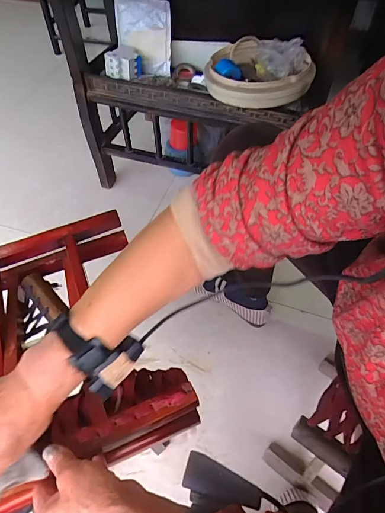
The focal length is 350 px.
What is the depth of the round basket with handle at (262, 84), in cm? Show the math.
Edge pixels: (203, 72), (315, 72)
Real size: about 26.5 cm
Size in pixels = 315 - 203 = 112 px
Depth = focal length * real size / size in pixels = 350 * 26.5 / 112 = 82.8 cm
